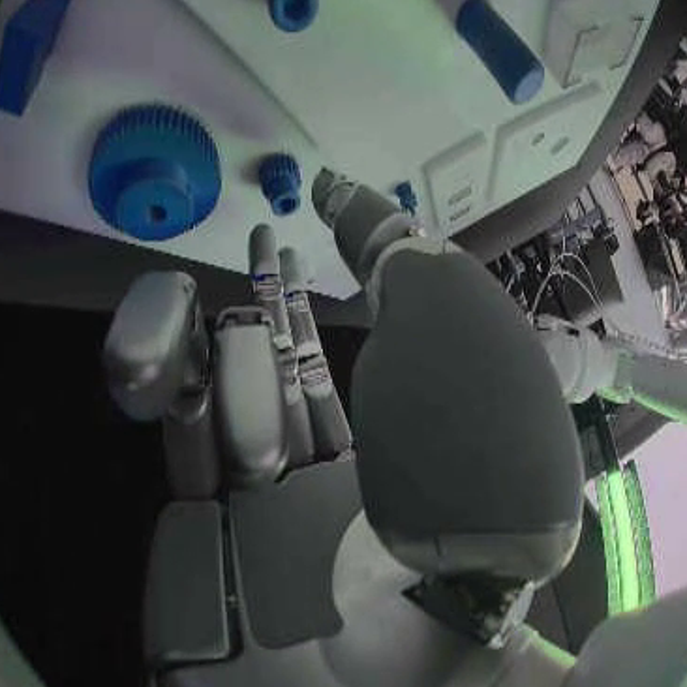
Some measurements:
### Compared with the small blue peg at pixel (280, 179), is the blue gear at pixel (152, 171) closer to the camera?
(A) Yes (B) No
A

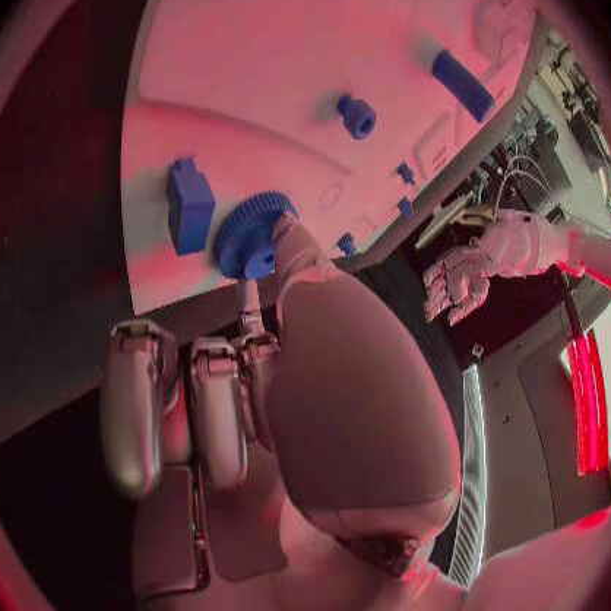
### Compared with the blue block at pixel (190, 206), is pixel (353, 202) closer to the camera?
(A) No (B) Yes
A

